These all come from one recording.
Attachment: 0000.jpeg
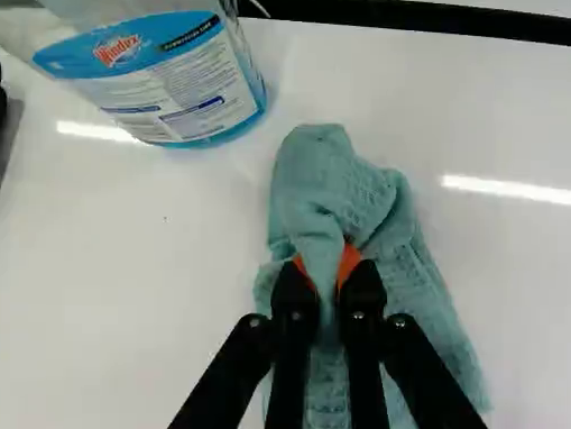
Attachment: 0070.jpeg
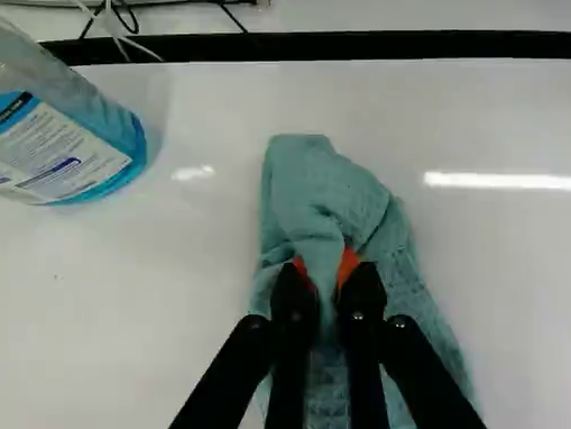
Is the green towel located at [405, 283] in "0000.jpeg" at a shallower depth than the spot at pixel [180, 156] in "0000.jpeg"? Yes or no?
Yes
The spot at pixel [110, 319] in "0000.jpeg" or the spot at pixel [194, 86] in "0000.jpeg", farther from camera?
The spot at pixel [110, 319] in "0000.jpeg", it's more distant.
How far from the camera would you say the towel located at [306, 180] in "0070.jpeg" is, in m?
Its depth is about 0.153 metres.
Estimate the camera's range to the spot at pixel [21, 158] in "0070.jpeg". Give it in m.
The depth is 0.181 metres.
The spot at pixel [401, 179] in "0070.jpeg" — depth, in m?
Roughly 0.213 metres from the viewpoint.
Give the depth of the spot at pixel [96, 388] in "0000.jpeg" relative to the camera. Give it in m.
Roughly 0.225 metres from the viewpoint.
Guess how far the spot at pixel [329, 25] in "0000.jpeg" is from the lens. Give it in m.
Roughly 0.245 metres from the viewpoint.
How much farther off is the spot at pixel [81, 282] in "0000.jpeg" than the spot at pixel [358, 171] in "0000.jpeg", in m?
About 0.091 metres further away.
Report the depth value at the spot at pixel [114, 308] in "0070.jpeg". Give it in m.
I'd say 0.235 metres.
